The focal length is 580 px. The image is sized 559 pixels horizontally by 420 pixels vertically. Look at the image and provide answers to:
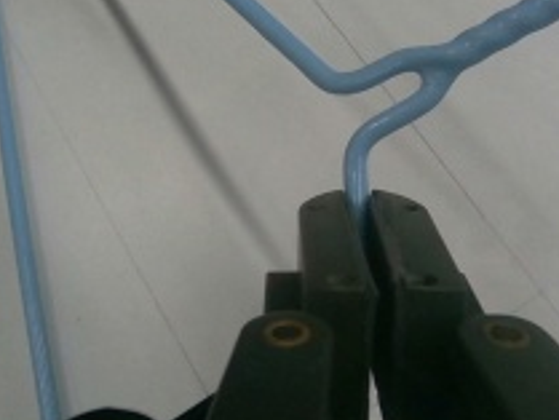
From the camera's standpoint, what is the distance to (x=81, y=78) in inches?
7.18

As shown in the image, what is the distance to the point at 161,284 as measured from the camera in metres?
0.160

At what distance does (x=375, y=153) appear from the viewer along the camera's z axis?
174mm

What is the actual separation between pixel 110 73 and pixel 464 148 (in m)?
0.111

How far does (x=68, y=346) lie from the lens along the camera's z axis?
154 mm

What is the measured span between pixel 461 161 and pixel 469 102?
0.83 inches

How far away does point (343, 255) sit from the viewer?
3.11 inches

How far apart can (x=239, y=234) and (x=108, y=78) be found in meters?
0.065

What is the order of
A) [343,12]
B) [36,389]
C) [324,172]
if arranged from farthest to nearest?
1. [343,12]
2. [324,172]
3. [36,389]

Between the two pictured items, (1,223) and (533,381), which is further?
(1,223)

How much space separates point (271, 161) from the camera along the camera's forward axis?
0.568 ft

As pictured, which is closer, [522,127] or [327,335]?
[327,335]

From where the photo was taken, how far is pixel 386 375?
76 millimetres

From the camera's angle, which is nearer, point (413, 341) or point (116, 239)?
point (413, 341)

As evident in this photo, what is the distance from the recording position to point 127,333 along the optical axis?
0.155 meters

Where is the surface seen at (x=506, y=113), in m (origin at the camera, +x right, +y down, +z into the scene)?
(0.072, -0.030, 0.180)

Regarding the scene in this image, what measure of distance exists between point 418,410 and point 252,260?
93 millimetres

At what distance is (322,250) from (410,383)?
0.069 feet

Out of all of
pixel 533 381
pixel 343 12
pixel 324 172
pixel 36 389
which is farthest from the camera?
pixel 343 12

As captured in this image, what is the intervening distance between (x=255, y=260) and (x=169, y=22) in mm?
85

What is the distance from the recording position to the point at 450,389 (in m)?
0.072

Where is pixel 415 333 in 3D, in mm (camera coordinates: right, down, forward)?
(17, 15, 72)

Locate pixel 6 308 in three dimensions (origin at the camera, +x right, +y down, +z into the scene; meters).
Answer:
(-0.072, 0.026, 0.157)
